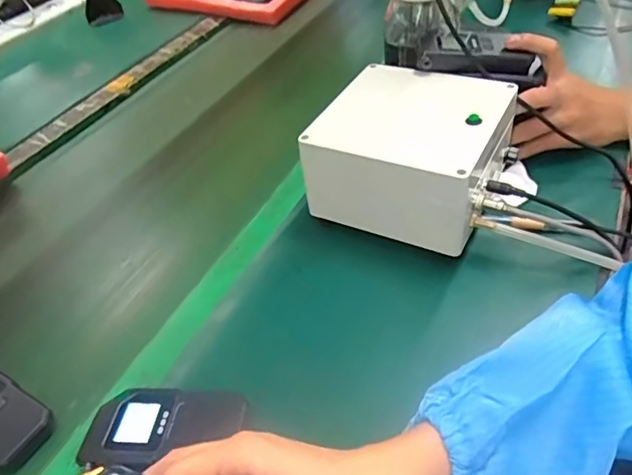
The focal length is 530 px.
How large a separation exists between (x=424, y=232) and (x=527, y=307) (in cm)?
11.6

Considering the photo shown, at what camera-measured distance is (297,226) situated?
0.528 m

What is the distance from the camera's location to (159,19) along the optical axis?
987 mm

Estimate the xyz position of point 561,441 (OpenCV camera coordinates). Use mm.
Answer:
(144, 120, 308)

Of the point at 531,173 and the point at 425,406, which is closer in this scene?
the point at 425,406

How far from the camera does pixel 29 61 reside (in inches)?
36.99

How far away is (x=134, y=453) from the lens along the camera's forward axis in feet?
1.192

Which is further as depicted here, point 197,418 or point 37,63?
point 37,63

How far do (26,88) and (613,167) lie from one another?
0.896 meters

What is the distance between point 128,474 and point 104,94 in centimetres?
66.7

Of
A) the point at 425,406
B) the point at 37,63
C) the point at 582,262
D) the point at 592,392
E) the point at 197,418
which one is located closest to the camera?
the point at 592,392

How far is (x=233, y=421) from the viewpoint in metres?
0.369

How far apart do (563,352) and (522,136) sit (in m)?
0.289

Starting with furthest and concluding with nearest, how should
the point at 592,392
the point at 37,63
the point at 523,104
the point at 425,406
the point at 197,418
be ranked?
1. the point at 37,63
2. the point at 523,104
3. the point at 197,418
4. the point at 425,406
5. the point at 592,392

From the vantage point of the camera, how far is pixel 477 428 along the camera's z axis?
306mm

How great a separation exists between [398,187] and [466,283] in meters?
0.117

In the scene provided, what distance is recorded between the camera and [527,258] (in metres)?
0.482

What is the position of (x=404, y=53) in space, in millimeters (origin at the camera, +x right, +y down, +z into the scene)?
(103, -212, 607)

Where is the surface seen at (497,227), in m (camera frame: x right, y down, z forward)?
(0.162, -0.009, 0.469)

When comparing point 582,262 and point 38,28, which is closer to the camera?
point 582,262

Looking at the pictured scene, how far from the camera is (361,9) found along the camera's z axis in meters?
1.070

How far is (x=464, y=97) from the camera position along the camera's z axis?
0.487 meters

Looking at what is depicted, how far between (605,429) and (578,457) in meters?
0.023
